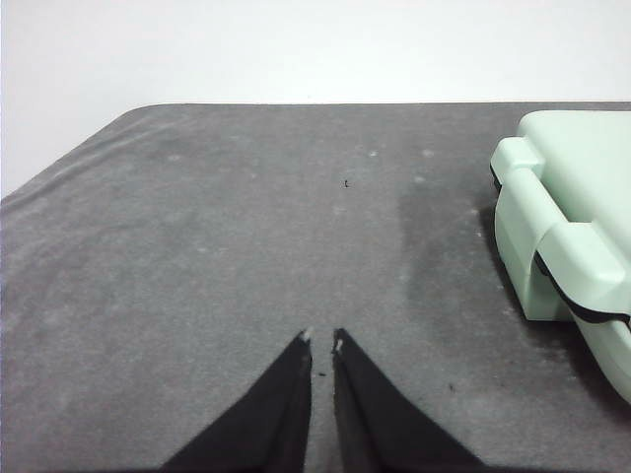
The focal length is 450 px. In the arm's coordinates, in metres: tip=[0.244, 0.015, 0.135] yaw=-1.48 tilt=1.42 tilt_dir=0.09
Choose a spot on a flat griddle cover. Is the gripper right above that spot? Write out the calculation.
Flat griddle cover: pixel (582, 212)
Going straight down, the gripper lands: below the picture
Gap right in the picture: about 0.141 m
Gap up in the picture: about 0.130 m
Picture right, in the arm's axes = (cos(yaw), sin(yaw)) = (cos(-1.48), sin(-1.48)) = (0.091, -0.996)
Picture up, in the arm's axes = (-sin(yaw), cos(yaw)) = (0.996, 0.091)
Move = gap right * picture right + gap up * picture up = 0.141 * (0.091, -0.996) + 0.130 * (0.996, 0.091) = (0.142, -0.129) m
Goal = tip + move = (0.244, 0.015) + (0.142, -0.129) = (0.386, -0.114) m
Distance to move = sqrt(0.142^2 + (-0.129)^2) = 0.192 m
Lined up (within 0.02 m)? 0.192 >= 0.02, so no
